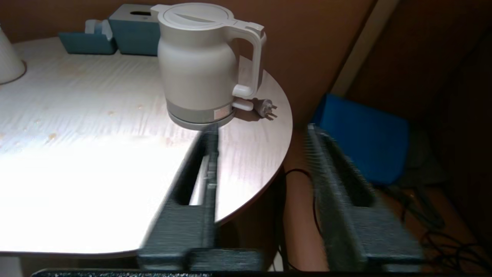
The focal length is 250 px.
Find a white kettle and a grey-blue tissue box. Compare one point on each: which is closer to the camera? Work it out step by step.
White kettle: at (200, 28), depth ≈ 34.2 cm
Grey-blue tissue box: at (81, 42), depth ≈ 62.1 cm
Depths: 34.2 < 62.1
Closer: white kettle
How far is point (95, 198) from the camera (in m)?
0.366
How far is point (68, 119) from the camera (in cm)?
47.8
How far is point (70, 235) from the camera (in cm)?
32.7
